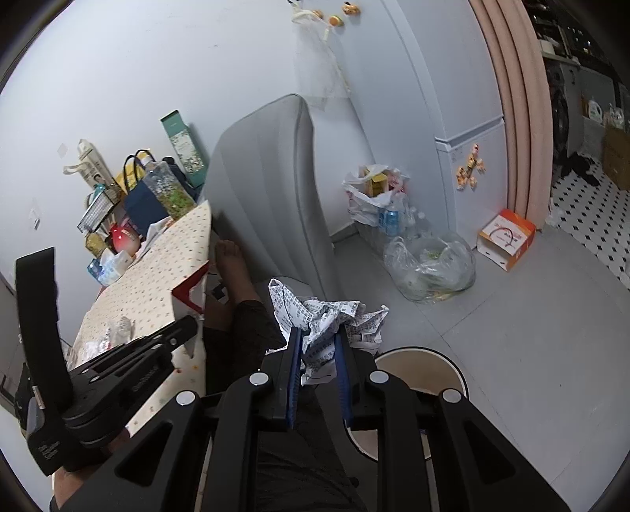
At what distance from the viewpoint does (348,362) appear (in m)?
0.090

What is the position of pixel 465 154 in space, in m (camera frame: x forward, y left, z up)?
(0.665, -0.535, 0.409)

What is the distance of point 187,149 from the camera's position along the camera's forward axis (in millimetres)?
810

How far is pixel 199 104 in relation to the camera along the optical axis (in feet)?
2.525

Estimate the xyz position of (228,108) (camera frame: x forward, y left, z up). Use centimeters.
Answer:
(82.4, 37.4, 69.9)

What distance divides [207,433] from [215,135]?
111.2cm

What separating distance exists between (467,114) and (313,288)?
785mm

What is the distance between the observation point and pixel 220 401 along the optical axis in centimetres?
6.9

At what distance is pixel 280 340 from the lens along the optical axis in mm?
510

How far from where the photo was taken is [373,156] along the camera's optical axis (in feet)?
3.706

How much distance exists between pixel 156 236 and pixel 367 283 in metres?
0.927

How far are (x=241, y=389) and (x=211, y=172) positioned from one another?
0.692 metres

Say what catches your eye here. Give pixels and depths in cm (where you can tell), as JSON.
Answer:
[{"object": "round bin", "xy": [417, 366], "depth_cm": 47.8}, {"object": "orange-and-white box", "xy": [506, 240], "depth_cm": 81.1}, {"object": "crumpled printed paper", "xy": [323, 315], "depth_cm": 12.4}, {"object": "clear plastic bag", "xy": [433, 264]}, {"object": "white fridge", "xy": [469, 166], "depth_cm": 69.2}]

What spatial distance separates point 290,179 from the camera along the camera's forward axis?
0.345 m

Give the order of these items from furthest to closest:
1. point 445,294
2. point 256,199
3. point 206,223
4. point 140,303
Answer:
point 445,294
point 256,199
point 206,223
point 140,303

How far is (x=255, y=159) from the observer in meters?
0.526

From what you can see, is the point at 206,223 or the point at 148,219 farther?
the point at 148,219

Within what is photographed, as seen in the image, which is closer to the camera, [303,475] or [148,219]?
[303,475]
